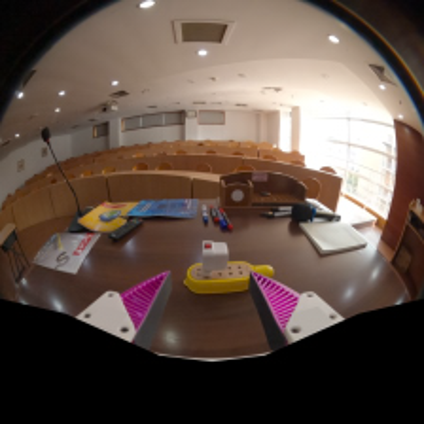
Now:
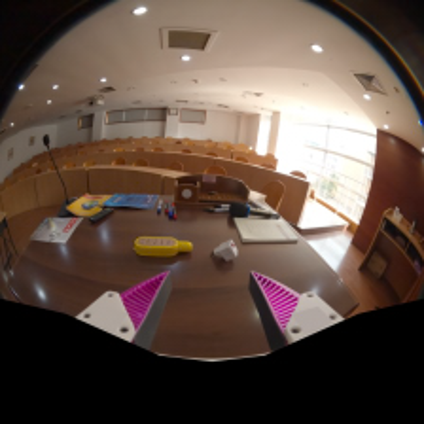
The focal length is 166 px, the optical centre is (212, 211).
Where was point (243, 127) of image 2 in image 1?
[263, 125]
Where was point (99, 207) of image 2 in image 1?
[122, 218]
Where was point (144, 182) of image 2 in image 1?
[171, 186]
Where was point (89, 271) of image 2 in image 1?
hidden
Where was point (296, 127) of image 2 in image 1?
[317, 122]
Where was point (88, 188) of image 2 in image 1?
[108, 196]
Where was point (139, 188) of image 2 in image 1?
[165, 193]
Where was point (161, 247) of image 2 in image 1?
[232, 278]
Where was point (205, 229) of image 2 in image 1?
[274, 242]
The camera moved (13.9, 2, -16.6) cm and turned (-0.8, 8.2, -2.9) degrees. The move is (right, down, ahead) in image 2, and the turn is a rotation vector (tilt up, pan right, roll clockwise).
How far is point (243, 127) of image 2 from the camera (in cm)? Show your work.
Same point in image 1: (263, 125)
Lens distortion: too large to triangulate
Estimated depth ~ 678.8 cm
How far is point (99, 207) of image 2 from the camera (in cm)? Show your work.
Same point in image 1: (122, 218)
Lens distortion: too large to triangulate
Estimated depth ~ 69.7 cm
